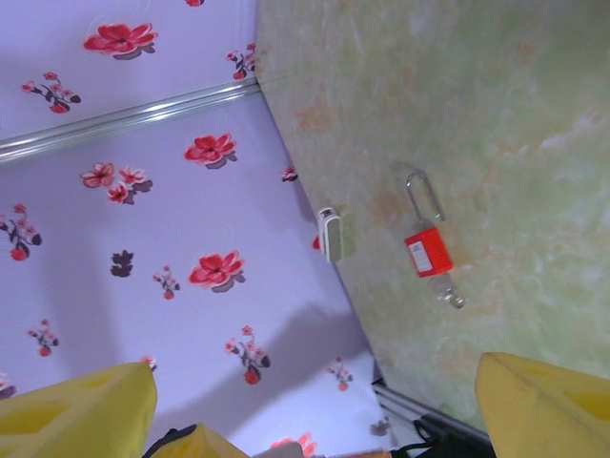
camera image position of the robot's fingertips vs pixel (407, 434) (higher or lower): higher
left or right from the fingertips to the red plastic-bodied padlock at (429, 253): right
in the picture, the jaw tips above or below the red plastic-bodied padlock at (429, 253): below
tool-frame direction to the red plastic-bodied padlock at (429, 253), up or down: down
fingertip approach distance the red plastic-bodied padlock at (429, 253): 0.26 m
